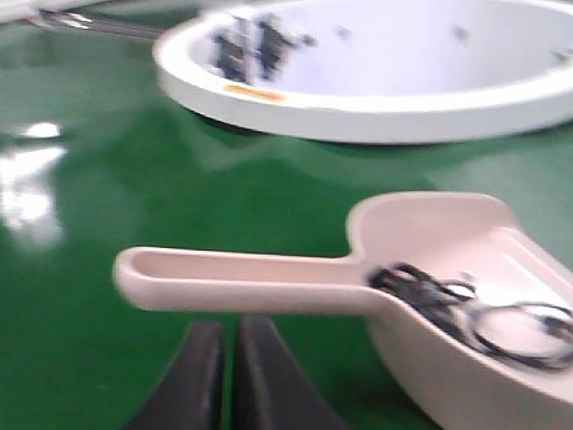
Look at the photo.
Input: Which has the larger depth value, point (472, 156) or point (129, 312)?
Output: point (472, 156)
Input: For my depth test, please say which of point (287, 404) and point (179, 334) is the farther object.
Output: point (179, 334)
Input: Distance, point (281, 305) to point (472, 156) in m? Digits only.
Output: 0.372
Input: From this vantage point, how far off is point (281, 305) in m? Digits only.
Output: 0.292
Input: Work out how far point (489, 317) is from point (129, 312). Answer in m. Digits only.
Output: 0.219
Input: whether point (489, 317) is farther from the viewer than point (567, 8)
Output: nope
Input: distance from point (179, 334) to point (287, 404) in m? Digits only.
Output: 0.300
